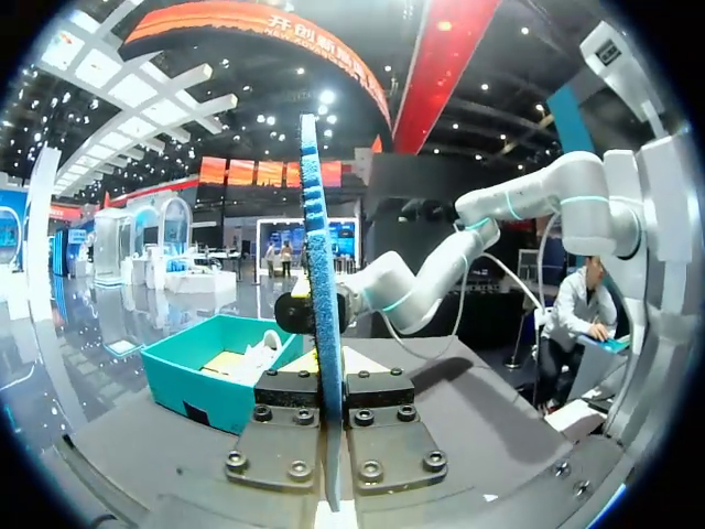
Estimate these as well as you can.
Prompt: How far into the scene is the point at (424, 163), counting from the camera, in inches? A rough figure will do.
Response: That's 90 in.

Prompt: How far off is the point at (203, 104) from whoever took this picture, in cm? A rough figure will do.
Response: 364 cm, roughly.

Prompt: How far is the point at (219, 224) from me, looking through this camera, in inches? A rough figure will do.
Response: The camera is 230 in from the point at (219, 224).

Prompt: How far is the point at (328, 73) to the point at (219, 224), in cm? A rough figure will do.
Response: Around 480 cm.

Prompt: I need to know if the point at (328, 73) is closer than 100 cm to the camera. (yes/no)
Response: No

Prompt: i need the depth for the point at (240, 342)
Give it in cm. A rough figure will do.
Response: Close to 68 cm.

